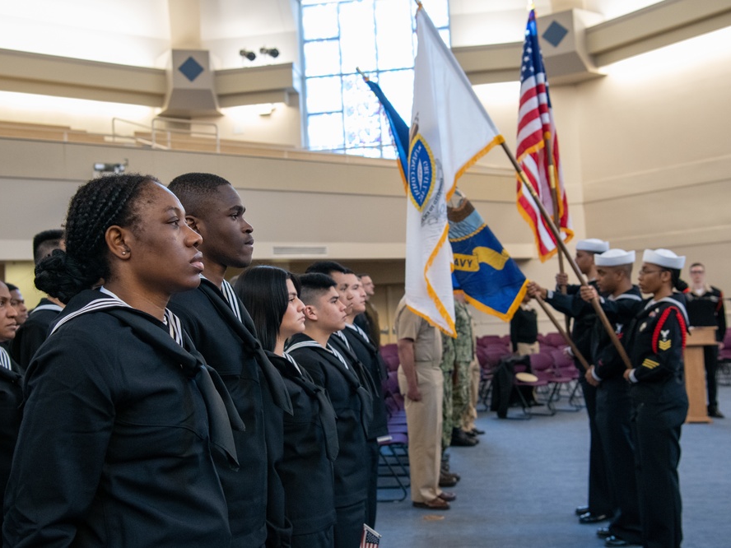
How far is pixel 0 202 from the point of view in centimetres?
1149

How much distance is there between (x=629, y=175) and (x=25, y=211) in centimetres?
1213

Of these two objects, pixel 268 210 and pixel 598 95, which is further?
pixel 598 95

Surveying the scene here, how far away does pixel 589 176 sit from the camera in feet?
57.0

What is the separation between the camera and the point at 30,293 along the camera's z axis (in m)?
12.2

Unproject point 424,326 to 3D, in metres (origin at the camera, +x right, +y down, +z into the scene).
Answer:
(0.43, 0.38, 5.57)

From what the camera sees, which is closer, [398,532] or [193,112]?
[398,532]

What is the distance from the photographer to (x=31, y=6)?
17.1 meters

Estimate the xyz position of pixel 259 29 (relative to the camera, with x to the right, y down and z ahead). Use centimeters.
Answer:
(-264, -610, 1888)

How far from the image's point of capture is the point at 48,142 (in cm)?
1190

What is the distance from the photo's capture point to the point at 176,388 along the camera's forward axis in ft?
4.59

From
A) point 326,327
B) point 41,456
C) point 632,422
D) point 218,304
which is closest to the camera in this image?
point 41,456

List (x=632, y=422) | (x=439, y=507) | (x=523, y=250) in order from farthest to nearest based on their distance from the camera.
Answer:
(x=523, y=250) > (x=439, y=507) > (x=632, y=422)

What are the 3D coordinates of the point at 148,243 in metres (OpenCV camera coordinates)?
(-0.43, -0.06, 1.49)

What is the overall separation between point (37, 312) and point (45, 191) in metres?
9.75

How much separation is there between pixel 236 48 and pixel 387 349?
11.7 metres

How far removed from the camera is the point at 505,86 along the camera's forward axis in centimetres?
1772

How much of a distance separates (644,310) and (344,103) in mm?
15665

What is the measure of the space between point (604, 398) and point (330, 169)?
10.3 meters

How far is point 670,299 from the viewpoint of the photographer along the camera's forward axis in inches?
164

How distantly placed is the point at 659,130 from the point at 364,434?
49.0ft

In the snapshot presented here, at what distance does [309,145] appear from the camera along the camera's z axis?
62.8 feet

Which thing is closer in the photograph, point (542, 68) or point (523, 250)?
point (542, 68)
